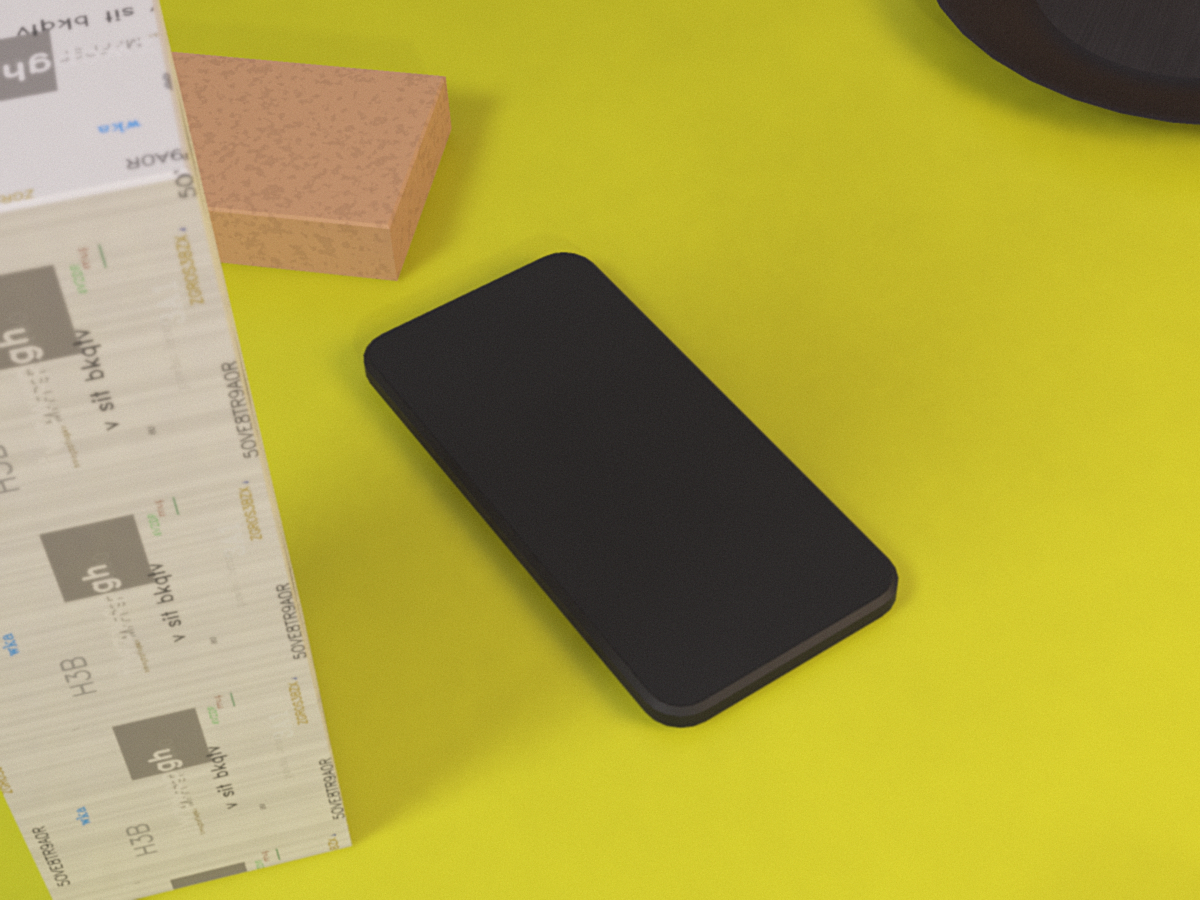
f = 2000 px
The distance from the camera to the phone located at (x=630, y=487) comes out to 52 cm.
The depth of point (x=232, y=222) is 58 cm.
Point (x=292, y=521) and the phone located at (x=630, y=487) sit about 9 cm from each other.
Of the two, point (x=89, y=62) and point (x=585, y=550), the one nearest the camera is point (x=89, y=62).
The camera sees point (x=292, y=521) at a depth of 52 cm.
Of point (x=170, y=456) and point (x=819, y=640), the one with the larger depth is point (x=819, y=640).
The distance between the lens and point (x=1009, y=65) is 62 cm.
